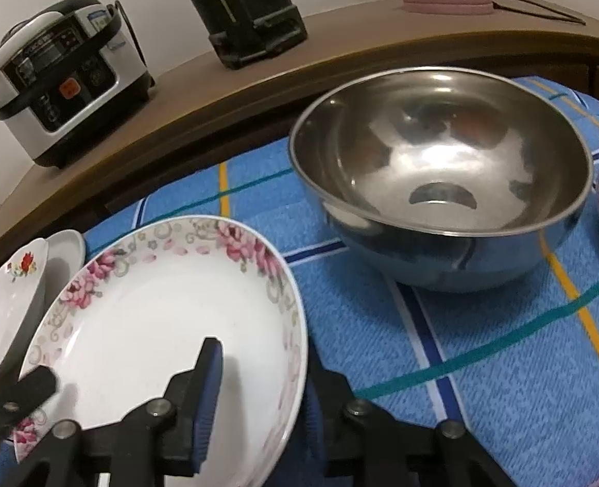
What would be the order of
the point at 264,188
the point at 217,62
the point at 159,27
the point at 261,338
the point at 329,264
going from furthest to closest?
the point at 159,27 > the point at 217,62 > the point at 264,188 > the point at 329,264 > the point at 261,338

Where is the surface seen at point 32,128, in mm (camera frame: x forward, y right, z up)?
(258, -309, 149)

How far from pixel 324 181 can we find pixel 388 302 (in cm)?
5.8

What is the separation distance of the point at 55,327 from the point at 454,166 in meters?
0.248

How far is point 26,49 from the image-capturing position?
199mm

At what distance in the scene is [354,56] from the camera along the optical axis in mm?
237

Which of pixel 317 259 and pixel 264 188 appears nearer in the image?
pixel 317 259

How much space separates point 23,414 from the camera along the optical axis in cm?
9.1

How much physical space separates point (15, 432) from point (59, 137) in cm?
32.4

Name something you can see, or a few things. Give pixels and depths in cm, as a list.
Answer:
- blue checked tablecloth (497,353): 10.0 cm
- steel bowl (440,178): 15.0 cm
- pink-flowered plate (162,322): 15.0 cm
- red-flowered plate (2,307): 21.5 cm

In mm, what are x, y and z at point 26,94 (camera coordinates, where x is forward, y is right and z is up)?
(226, -297, 181)

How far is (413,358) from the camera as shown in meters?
0.112

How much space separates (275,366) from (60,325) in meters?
0.143

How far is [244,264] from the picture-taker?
14.6 cm

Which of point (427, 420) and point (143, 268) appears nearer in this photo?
point (427, 420)

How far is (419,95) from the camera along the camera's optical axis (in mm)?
146

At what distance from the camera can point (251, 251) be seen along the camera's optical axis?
14.2 centimetres

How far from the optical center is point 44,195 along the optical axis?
278 millimetres
